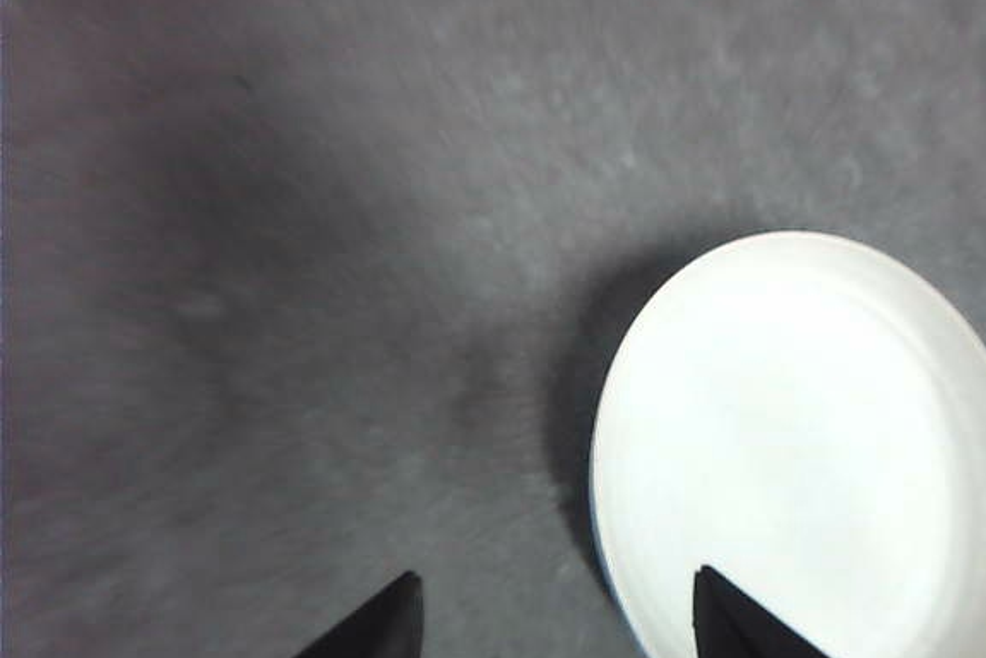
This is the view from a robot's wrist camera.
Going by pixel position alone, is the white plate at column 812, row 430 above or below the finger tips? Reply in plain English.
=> The white plate at column 812, row 430 appears above the finger tips in the photo.
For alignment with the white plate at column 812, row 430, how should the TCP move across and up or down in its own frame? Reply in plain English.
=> Move the gripper 106mm to the right and 55mm down.
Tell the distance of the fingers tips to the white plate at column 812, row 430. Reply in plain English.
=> Approximately 233mm.
